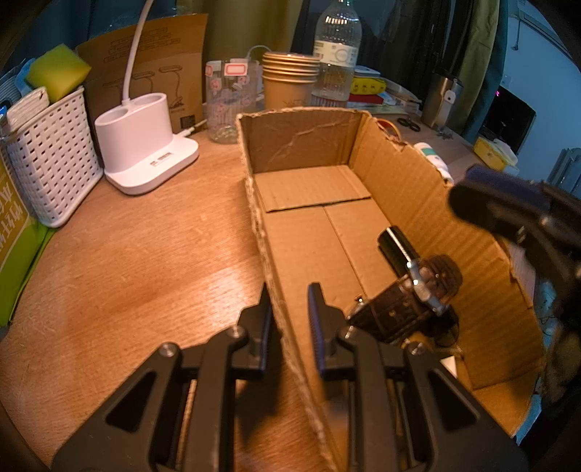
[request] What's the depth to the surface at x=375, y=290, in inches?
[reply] 5.6 in
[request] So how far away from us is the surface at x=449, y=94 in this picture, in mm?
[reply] 340 mm
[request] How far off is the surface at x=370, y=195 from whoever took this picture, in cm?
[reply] 20.3 cm
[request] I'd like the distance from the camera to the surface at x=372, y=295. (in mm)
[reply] 140 mm
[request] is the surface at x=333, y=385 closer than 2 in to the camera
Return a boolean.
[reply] false
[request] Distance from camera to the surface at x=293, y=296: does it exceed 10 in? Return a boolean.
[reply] false
